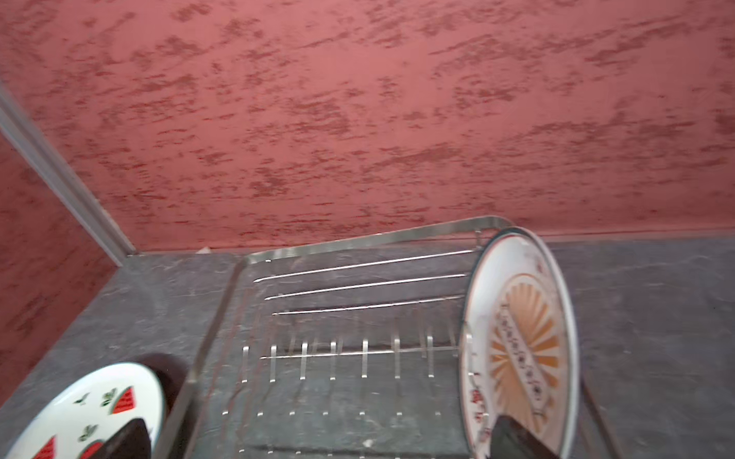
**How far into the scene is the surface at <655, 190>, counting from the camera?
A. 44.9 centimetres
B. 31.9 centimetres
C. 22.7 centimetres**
A

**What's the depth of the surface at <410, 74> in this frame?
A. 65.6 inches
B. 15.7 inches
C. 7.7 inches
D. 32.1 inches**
B

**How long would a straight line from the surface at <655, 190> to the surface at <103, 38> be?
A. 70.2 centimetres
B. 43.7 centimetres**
A

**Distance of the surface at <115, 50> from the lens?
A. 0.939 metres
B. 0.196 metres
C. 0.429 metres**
C

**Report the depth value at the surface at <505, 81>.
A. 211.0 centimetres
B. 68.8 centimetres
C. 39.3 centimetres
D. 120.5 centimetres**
C

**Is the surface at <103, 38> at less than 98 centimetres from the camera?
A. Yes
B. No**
A

